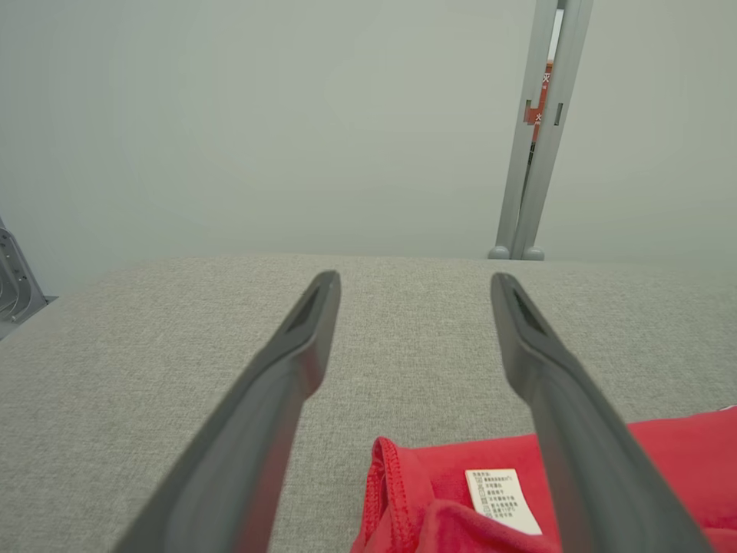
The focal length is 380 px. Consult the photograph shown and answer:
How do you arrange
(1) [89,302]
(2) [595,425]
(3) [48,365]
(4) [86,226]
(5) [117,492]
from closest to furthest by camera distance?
(2) [595,425], (5) [117,492], (3) [48,365], (1) [89,302], (4) [86,226]

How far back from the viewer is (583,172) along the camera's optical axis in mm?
608

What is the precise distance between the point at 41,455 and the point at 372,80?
22.35 inches

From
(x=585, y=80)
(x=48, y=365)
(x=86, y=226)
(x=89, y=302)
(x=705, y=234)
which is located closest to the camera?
(x=48, y=365)

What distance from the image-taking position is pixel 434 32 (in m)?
0.53

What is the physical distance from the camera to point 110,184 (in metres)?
0.71

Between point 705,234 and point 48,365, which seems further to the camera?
point 705,234

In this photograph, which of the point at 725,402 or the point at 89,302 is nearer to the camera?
the point at 725,402

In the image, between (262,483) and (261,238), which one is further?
(261,238)

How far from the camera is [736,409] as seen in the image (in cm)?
19.4

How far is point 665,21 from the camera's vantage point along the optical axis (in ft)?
1.57

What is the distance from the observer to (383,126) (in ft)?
1.99

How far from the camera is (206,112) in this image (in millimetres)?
625

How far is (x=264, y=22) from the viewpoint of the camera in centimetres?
54.7

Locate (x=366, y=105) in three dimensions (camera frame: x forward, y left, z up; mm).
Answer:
(592, 2, 273)

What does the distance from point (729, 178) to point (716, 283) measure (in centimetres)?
39.8

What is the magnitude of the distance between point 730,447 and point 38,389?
16.64 inches

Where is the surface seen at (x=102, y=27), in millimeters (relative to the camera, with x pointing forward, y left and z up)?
(571, 401, 376)

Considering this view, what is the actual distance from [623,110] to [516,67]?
0.19m

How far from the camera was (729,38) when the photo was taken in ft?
1.56

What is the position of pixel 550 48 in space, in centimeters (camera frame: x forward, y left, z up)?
(52.2, -27.2, 34.1)

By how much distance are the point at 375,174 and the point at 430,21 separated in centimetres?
24.3

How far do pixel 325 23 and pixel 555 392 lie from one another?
2.029 feet
